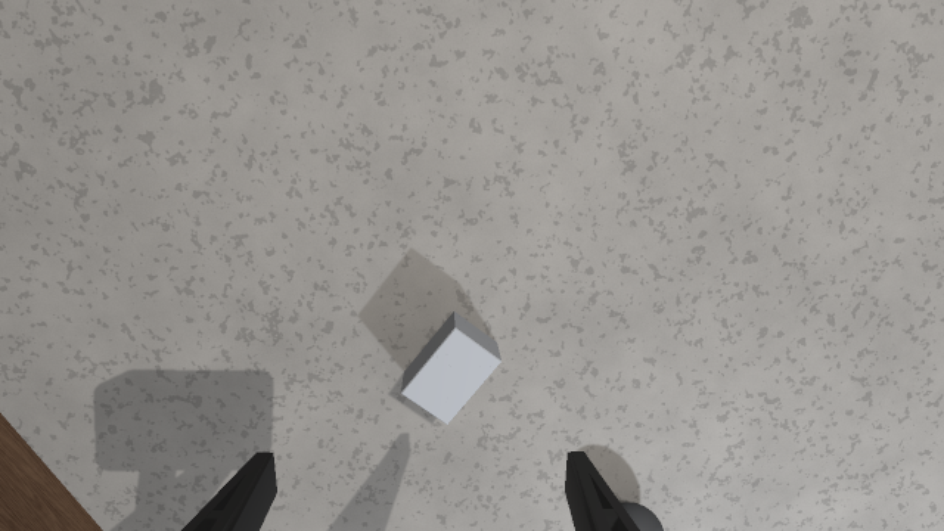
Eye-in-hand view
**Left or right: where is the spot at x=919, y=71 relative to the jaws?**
Right, as far as I can tell.

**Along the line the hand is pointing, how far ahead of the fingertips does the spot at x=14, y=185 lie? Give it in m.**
Roughly 0.164 m ahead of the tips.

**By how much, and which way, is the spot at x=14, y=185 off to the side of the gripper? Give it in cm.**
Estimate: 22.3 cm to the left.

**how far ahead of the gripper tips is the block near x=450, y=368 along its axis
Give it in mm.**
141 mm forward.

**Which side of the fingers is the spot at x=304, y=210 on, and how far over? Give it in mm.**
Maybe 74 mm to the left.

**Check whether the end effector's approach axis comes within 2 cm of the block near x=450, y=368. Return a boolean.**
False

